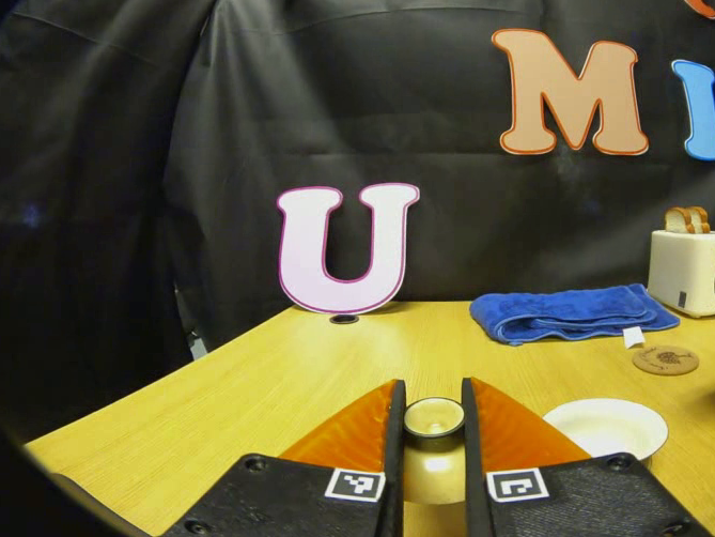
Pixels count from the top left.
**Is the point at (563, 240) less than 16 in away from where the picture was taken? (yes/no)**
no

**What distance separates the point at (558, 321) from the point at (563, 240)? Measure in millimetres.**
256

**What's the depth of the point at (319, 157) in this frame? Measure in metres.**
0.709

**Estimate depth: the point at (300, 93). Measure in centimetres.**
68.4

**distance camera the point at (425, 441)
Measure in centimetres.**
10.5

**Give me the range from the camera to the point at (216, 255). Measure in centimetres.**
68.4

